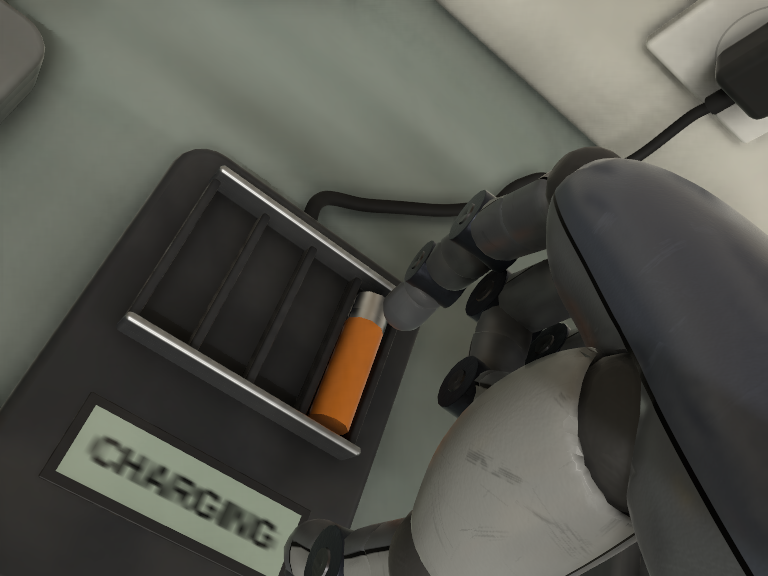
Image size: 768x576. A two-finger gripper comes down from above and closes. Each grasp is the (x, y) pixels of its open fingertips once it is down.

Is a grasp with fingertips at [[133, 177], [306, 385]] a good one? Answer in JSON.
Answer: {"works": false, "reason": "finger_hits_object"}

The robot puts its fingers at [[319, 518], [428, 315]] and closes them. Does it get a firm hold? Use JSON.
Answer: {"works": false, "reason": "slips"}

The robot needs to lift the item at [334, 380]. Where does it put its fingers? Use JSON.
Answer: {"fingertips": [[220, 431], [322, 222]]}

